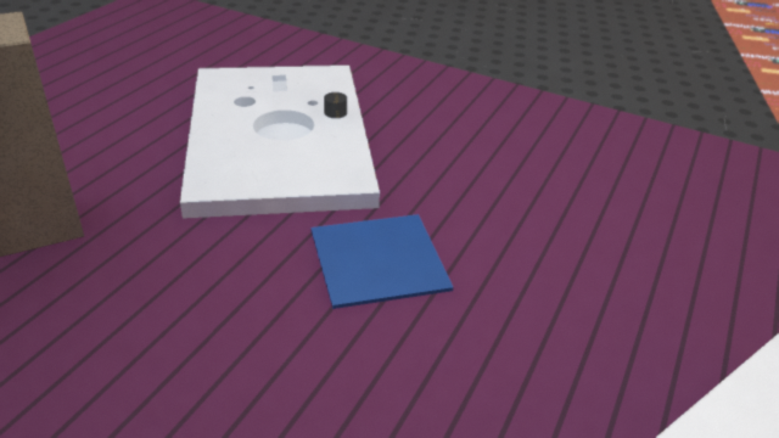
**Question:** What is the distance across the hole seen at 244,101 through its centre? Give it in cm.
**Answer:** around 1.5 cm

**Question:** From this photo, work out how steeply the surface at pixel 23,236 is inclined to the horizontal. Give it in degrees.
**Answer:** around 90°

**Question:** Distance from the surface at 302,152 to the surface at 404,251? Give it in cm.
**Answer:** around 10.0 cm

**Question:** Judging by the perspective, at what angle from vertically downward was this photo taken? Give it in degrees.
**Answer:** around 52°

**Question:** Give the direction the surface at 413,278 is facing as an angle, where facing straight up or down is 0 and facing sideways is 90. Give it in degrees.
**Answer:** around 0°

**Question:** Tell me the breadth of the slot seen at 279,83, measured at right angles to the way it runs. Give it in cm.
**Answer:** around 1.0 cm

